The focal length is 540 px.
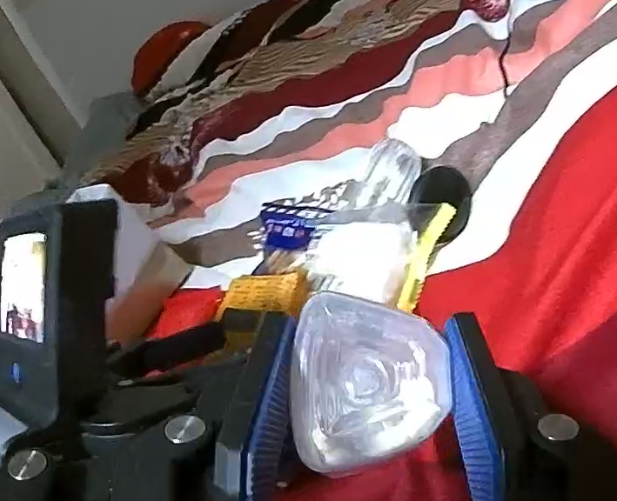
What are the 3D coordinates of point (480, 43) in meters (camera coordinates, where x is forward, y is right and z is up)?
(0.408, 0.143, 0.173)

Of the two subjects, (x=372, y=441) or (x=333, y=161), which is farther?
(x=333, y=161)

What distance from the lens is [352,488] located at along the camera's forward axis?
256 mm

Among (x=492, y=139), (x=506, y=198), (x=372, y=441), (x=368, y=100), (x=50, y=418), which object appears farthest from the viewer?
(x=368, y=100)

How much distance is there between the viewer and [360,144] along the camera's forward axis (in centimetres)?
46.0

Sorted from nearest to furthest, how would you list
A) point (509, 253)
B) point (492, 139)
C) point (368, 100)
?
point (509, 253) → point (492, 139) → point (368, 100)

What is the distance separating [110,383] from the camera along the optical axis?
0.599 ft

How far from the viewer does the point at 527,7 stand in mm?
400

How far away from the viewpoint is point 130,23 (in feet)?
4.653

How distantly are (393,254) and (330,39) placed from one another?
25.15 inches

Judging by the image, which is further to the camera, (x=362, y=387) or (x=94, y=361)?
(x=94, y=361)

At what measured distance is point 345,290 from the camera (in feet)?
0.996

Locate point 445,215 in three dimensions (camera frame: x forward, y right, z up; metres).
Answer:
(0.305, 0.080, 0.020)

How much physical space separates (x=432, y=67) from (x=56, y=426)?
15.47 inches

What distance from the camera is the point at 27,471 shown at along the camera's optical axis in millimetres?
73

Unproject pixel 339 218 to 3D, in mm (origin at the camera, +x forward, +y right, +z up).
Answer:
(360, 21, 21)

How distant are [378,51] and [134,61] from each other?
44.48 inches

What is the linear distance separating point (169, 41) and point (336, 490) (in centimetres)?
135.3

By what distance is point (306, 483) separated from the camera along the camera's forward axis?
0.275 m

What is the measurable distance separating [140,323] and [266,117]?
31.1cm

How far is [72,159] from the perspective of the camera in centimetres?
137.5

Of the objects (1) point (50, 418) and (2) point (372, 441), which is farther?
(1) point (50, 418)
